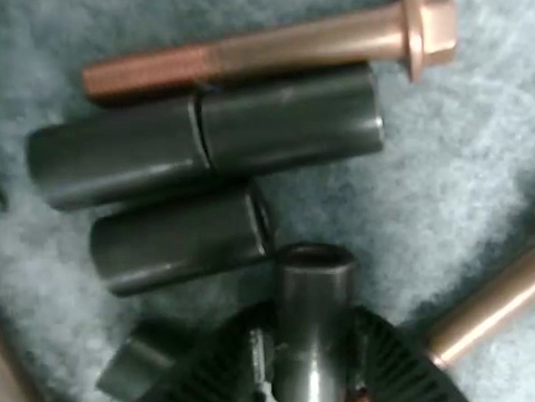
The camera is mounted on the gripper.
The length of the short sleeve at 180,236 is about 3 centimetres.
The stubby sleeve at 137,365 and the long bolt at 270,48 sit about 7 centimetres from each other.
